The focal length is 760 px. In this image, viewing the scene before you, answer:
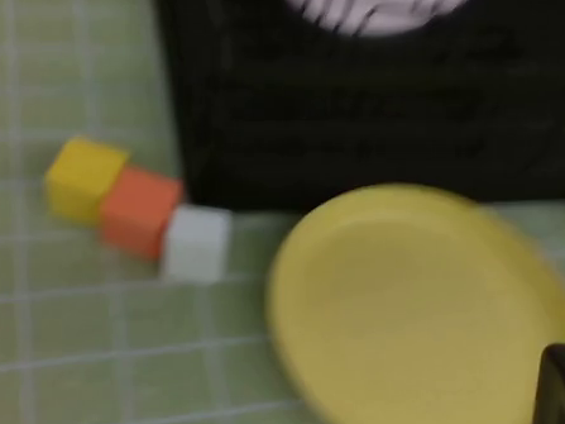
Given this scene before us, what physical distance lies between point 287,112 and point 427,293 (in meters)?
0.150

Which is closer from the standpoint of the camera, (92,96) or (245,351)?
(245,351)

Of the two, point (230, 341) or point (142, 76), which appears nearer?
point (230, 341)

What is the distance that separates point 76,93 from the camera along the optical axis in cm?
51.3

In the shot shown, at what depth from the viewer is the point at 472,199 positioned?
1.687 ft

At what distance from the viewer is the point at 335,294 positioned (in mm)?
453

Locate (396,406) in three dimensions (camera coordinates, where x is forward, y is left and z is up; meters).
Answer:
(0.416, -0.062, -0.106)

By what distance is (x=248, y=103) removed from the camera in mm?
503

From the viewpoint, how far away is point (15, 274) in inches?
16.67

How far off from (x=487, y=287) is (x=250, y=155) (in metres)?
0.169

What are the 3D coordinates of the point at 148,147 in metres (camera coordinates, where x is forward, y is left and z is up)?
(0.496, 0.086, 0.042)

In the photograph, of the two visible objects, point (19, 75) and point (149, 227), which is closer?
point (149, 227)

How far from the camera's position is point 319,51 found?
560 mm

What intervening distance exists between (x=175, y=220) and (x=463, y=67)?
11.07 inches

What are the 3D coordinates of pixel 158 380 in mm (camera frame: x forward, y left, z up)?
(401, 64, -88)

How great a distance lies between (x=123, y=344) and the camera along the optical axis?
0.409 m

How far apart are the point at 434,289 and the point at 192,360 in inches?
6.13

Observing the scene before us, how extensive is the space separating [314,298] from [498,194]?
156 mm

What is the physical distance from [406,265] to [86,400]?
0.205m

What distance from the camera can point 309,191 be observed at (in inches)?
18.73

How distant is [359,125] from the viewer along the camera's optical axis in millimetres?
509
